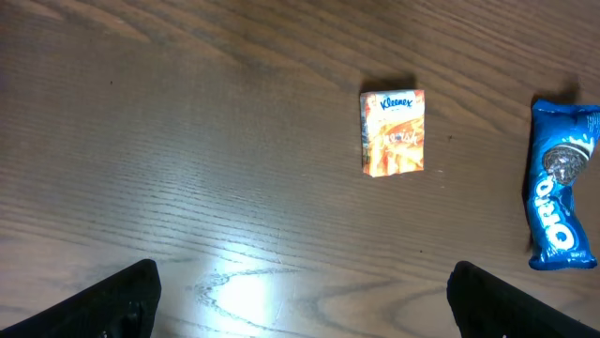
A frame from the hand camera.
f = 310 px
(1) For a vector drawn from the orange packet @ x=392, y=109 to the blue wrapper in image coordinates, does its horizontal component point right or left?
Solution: right
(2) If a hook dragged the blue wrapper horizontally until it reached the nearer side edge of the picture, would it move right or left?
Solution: right
